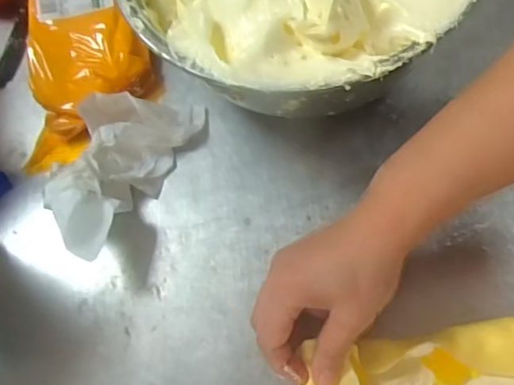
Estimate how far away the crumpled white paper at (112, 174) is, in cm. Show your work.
Endpoints: (169, 104), (69, 252)
True span ≈ 13.5 cm
Apparent span = √((169 - 69)² + (252 - 104)²) = 179 px
Focal length ≈ 570 px
Distance = focal length · true span / apparent span = 570 · 13.5 / 179 = 43.0 cm
